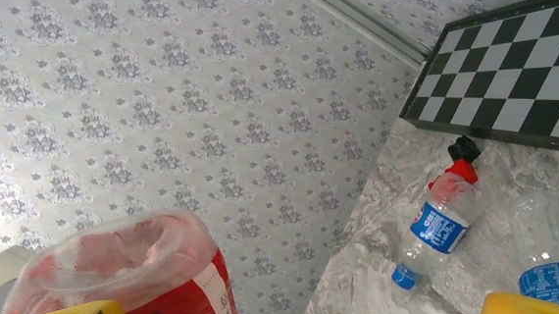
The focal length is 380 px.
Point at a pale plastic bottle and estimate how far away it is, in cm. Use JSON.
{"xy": [450, 208], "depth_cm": 44.7}
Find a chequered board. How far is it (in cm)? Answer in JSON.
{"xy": [525, 76], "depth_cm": 44.4}
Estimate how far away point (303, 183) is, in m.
0.776
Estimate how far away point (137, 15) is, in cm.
65.0
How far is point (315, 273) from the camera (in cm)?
80.8
